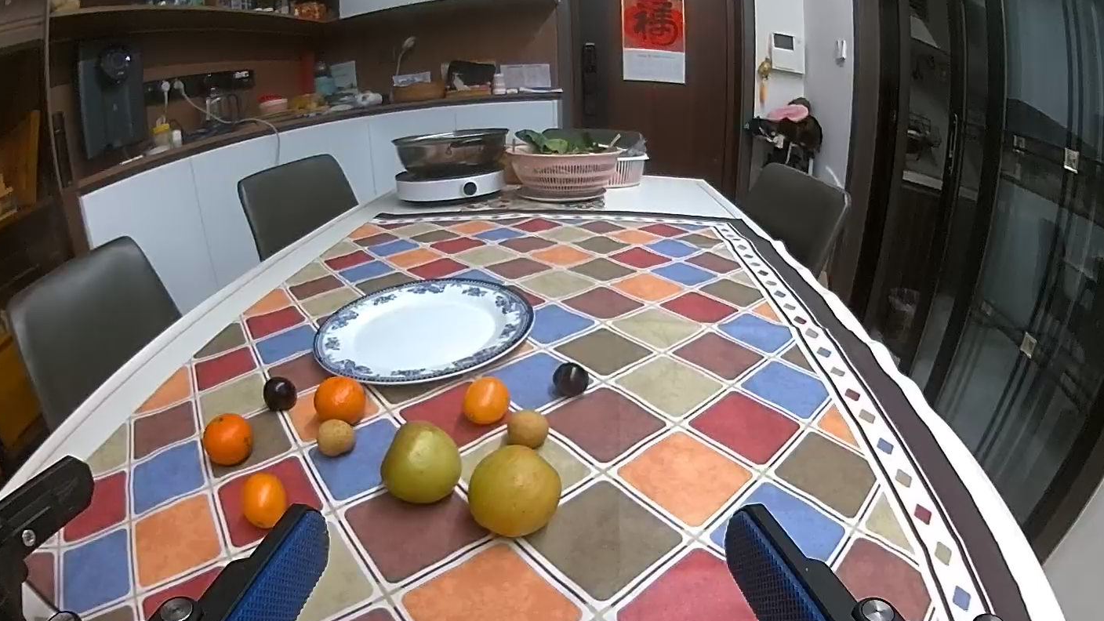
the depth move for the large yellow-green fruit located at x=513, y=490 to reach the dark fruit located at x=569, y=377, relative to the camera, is farther
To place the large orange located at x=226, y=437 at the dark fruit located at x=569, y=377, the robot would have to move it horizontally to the right in the image.
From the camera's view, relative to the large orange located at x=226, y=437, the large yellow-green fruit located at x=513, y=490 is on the right.
